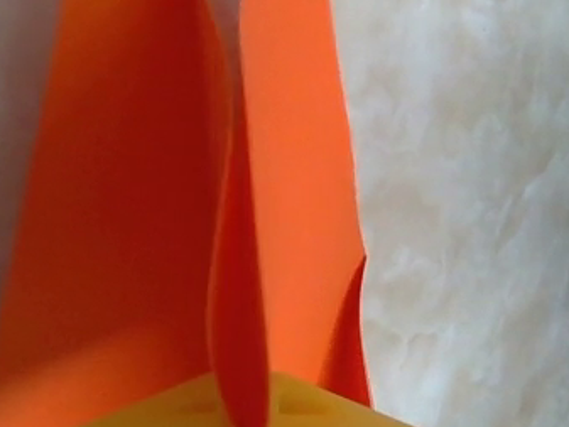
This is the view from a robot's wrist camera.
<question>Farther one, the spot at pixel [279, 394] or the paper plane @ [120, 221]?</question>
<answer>The paper plane @ [120, 221].</answer>
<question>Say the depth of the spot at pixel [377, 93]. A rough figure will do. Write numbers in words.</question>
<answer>Sixteen centimetres.</answer>
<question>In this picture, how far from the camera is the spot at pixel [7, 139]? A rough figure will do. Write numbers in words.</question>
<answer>Ten centimetres.</answer>
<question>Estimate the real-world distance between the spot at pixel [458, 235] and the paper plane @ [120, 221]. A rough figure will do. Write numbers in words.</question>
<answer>Thirteen centimetres.</answer>
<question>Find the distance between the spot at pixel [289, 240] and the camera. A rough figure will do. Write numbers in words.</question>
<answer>Fifteen centimetres.</answer>
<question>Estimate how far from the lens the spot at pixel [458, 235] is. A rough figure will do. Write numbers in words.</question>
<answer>Twenty-one centimetres.</answer>
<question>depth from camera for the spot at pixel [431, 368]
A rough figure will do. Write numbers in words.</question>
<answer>Twenty-two centimetres.</answer>
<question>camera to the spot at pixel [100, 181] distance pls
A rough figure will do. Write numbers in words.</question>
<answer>Eleven centimetres.</answer>
